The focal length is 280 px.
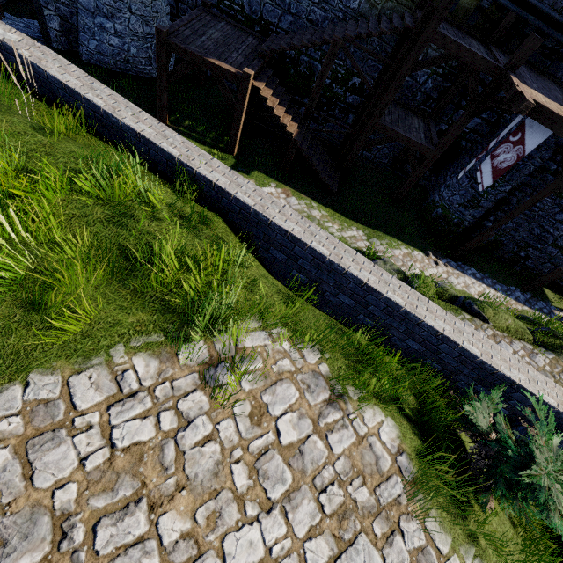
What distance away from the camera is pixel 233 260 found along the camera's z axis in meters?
3.89

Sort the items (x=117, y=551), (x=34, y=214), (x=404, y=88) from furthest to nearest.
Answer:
(x=404, y=88), (x=34, y=214), (x=117, y=551)

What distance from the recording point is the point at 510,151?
993 cm

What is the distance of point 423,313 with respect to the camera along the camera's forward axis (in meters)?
4.70

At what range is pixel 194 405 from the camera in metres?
2.86

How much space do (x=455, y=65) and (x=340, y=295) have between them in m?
13.7

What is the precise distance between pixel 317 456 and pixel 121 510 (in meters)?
1.83

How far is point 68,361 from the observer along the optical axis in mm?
2705

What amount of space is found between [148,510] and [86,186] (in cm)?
381

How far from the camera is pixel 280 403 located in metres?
3.17

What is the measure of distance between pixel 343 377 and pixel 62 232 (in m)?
3.85

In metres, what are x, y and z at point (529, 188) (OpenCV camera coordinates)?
(10.86, -4.07, 12.34)

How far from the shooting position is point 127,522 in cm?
228

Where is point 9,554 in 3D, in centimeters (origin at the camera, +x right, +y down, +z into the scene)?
(-194, 194, 200)

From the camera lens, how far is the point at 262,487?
107 inches

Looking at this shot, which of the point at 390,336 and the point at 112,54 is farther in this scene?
the point at 112,54

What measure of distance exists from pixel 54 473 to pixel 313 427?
93.1 inches

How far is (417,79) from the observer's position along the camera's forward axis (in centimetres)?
1294

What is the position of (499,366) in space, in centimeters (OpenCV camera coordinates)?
(360, 140, 466)

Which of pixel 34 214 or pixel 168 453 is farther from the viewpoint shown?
pixel 34 214

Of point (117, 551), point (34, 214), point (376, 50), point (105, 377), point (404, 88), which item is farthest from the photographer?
point (404, 88)

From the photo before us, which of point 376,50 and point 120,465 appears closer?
point 120,465

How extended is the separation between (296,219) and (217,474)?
372 cm
